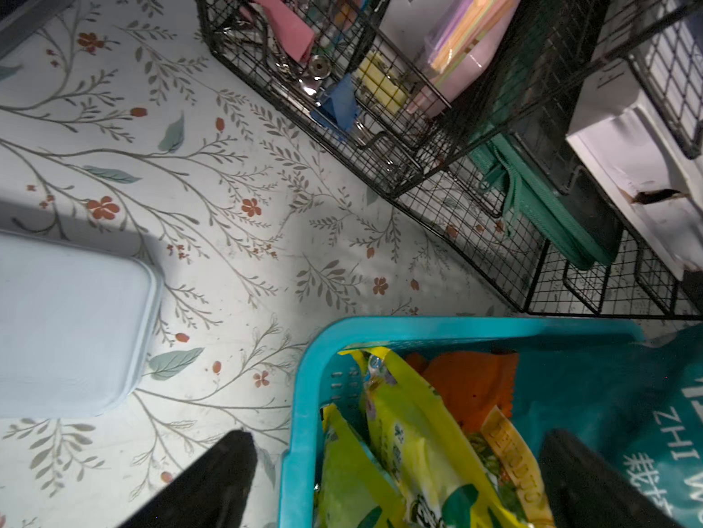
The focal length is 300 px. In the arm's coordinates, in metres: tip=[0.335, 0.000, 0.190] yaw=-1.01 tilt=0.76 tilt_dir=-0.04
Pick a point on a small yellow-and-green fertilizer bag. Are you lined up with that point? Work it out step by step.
Small yellow-and-green fertilizer bag: pixel (419, 444)
Spot straight below the gripper: (291, 365)
Error right in the image ~ 0.044 m
Error up in the image ~ -0.025 m
Image right, in the arm's axes = (cos(yaw), sin(yaw)) = (cos(-1.01), sin(-1.01)) = (0.532, -0.847)
Image up, in the arm's axes = (-sin(yaw), cos(yaw)) = (0.847, 0.532)
Move = error right * image right + error up * image up = 0.044 * (0.532, -0.847) + (-0.025) * (0.847, 0.532) = (0.002, -0.051) m
Goal = tip + move = (0.335, 0.000) + (0.002, -0.051) = (0.337, -0.051) m
Distance to move = sqrt(0.002**2 + (-0.051)**2) = 0.051 m
Lined up (within 0.02 m)? 0.051 >= 0.02, so no
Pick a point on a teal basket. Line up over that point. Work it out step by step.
Teal basket: pixel (337, 389)
Spot straight below the gripper: (291, 365)
Error right in the image ~ 0.039 m
Error up in the image ~ -0.022 m
Image right, in the arm's axes = (cos(yaw), sin(yaw)) = (cos(-1.01), sin(-1.01)) = (0.532, -0.847)
Image up, in the arm's axes = (-sin(yaw), cos(yaw)) = (0.847, 0.532)
Move = error right * image right + error up * image up = 0.039 * (0.532, -0.847) + (-0.022) * (0.847, 0.532) = (0.002, -0.045) m
Goal = tip + move = (0.335, 0.000) + (0.002, -0.045) = (0.337, -0.045) m
Distance to move = sqrt(0.002**2 + (-0.045)**2) = 0.045 m
Already lined up (within 0.02 m)? 0.045 >= 0.02, so no
